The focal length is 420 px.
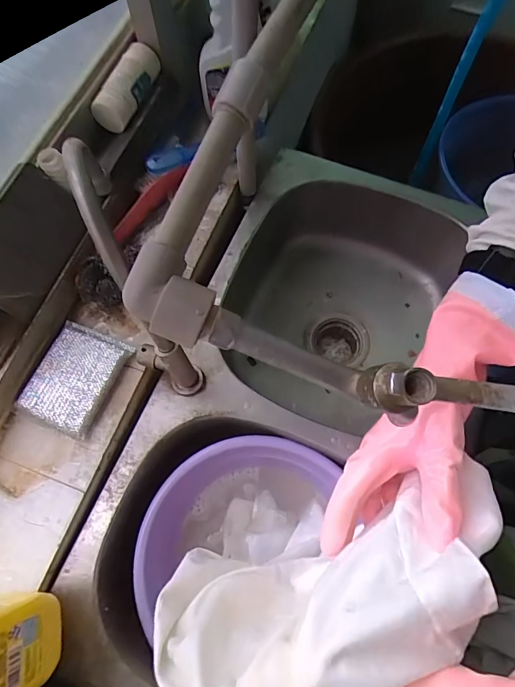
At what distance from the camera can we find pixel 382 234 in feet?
2.309

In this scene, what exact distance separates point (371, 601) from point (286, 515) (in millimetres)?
338

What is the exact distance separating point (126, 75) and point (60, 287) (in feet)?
0.942

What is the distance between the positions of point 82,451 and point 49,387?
8.6 cm

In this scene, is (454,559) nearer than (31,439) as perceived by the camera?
Yes

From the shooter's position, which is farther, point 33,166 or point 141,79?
point 141,79

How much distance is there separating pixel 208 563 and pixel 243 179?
504 millimetres

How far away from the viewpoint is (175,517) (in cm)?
58.9

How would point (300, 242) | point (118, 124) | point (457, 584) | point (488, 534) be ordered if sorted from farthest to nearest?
point (300, 242)
point (118, 124)
point (488, 534)
point (457, 584)

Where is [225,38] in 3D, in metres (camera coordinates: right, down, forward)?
(-0.041, -0.385, 0.528)

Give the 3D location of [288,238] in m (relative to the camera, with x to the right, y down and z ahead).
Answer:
(0.053, -0.181, 0.722)

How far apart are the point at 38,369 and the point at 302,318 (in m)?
0.428

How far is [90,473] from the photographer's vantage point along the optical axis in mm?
485

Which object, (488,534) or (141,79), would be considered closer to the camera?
(488,534)

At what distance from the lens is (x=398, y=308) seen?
741 mm

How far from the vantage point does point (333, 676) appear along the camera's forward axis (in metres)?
0.239

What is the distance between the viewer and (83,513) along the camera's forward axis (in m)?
0.477

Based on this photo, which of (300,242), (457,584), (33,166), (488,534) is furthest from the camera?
(300,242)

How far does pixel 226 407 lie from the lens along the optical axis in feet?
1.728

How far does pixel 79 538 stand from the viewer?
0.475 m

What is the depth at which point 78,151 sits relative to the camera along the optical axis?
350 mm

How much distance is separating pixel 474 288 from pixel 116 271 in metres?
0.309

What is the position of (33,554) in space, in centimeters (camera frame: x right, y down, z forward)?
(-24.2, 22.9, 45.3)
